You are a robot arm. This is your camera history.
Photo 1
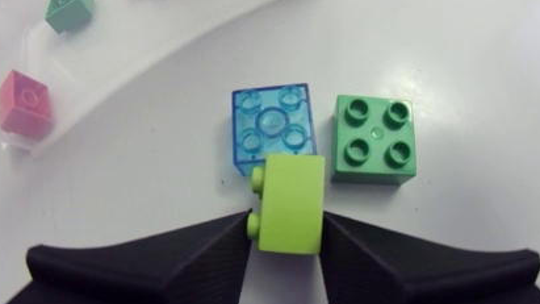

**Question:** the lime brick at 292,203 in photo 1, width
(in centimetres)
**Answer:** 2.1

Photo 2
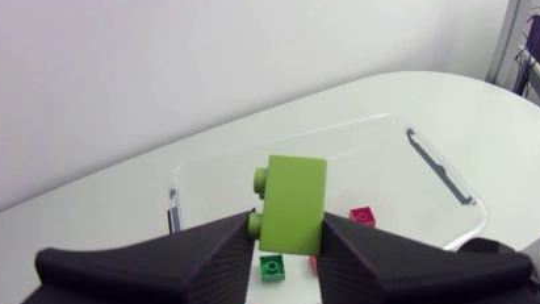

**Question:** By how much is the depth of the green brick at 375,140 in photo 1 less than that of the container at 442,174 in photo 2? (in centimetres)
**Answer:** 18.8

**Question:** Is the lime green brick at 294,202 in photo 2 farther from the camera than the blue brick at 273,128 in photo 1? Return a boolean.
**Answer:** False

